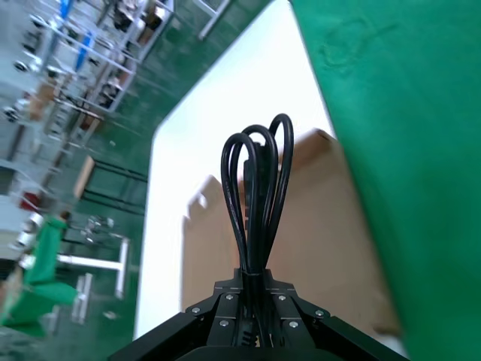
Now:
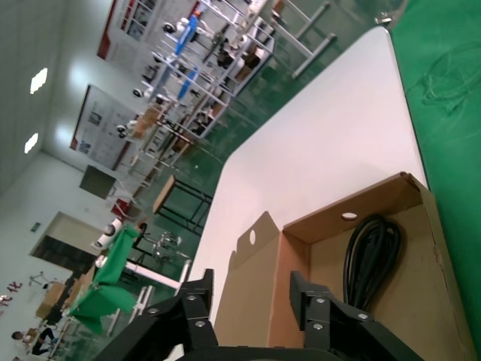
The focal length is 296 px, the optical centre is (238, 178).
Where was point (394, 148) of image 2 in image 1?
[308, 108]
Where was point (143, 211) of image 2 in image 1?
[60, 200]
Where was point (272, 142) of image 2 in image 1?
[199, 111]
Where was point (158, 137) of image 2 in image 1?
[60, 116]
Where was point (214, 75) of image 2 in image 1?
[113, 40]
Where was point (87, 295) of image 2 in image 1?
[20, 300]
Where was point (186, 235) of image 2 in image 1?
[117, 215]
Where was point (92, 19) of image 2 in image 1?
out of view
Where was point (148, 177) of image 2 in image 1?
[56, 162]
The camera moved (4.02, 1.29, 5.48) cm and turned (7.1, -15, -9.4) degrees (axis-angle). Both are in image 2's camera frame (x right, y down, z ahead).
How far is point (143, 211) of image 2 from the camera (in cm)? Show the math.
Match in image 1: (60, 200)
Lens distortion: small
With the camera's turn undone = (60, 200) rotated by (-7.1, 15, 9.4) degrees = (148, 212)
Shift in x = 148 - 143 = 5 px, too small to triangulate
Depth ≈ 503.3 cm
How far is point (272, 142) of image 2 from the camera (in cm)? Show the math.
Match in image 1: (199, 111)
Lens distortion: small
With the camera's turn undone = (199, 111) rotated by (-7.1, 15, 9.4) degrees = (285, 150)
Shift in x = 285 - 272 = 13 px
Pixels from centre = 285 - 238 = 47 px
Depth = (focal length · move right - pixels from centre · move ahead) / shift = (296 · 4.02 - 47 · 5.48) / 13 = (1189.92 - 257.56) / 13 = 932.36 / 13 = 71.7 cm
